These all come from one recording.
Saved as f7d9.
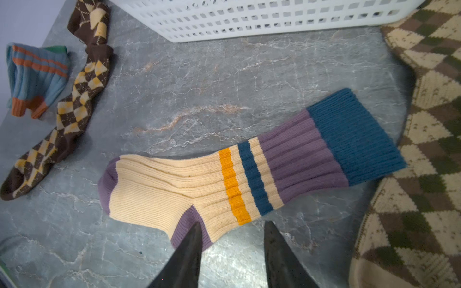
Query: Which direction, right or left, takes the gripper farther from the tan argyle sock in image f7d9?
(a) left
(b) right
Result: a
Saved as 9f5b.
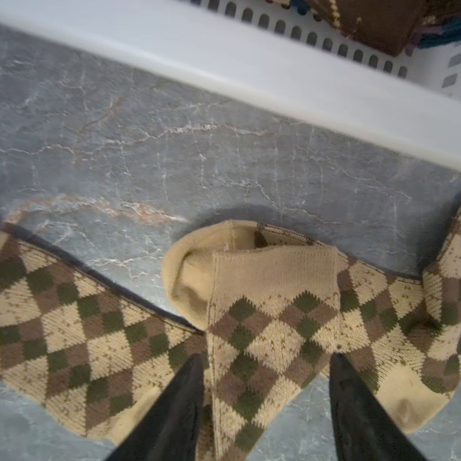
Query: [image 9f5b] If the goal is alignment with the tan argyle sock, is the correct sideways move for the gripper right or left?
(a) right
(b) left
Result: b
